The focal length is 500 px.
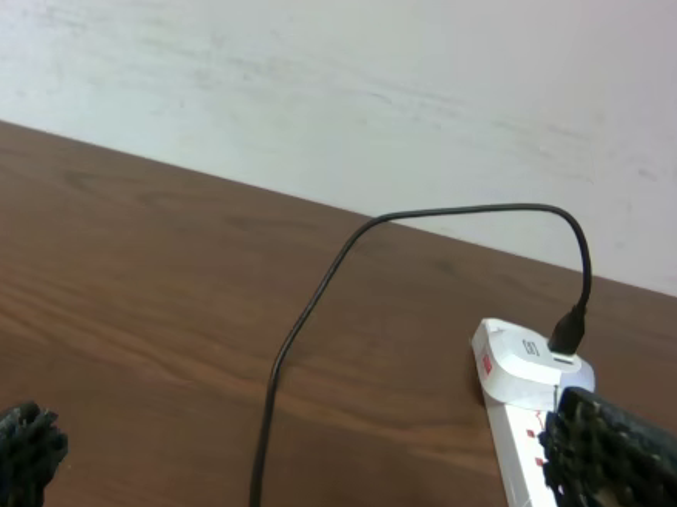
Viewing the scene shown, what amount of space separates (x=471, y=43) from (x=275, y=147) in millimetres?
243

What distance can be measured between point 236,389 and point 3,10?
567 mm

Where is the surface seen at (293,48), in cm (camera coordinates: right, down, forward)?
(-5.1, -22.8, 55.6)

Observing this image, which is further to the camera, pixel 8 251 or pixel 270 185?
pixel 270 185

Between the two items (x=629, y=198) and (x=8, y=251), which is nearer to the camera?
(x=8, y=251)

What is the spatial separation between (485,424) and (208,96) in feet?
1.520

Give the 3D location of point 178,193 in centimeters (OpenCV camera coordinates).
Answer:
(-18.5, -6.9, 56.2)

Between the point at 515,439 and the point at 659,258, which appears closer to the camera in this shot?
the point at 515,439

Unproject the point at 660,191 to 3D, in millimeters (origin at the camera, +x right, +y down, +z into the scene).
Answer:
(356, -68, 592)

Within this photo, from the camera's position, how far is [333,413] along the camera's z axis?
1.076 ft

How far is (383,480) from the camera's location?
0.293m

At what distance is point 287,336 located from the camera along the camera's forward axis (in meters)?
0.384

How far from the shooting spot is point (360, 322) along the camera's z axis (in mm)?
422

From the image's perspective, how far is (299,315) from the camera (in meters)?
0.413

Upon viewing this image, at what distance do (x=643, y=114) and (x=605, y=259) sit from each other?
0.173 meters

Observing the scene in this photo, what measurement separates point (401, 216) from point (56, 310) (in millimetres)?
407

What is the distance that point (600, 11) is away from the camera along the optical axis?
20.34 inches

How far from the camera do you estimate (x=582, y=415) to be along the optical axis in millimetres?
85

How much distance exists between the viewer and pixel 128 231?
0.468 m

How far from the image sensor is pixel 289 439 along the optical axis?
30.1cm

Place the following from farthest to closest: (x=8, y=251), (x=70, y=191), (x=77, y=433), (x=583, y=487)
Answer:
(x=70, y=191) → (x=8, y=251) → (x=77, y=433) → (x=583, y=487)

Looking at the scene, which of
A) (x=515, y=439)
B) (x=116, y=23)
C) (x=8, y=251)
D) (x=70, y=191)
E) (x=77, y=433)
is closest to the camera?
(x=77, y=433)

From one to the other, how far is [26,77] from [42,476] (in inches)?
26.38
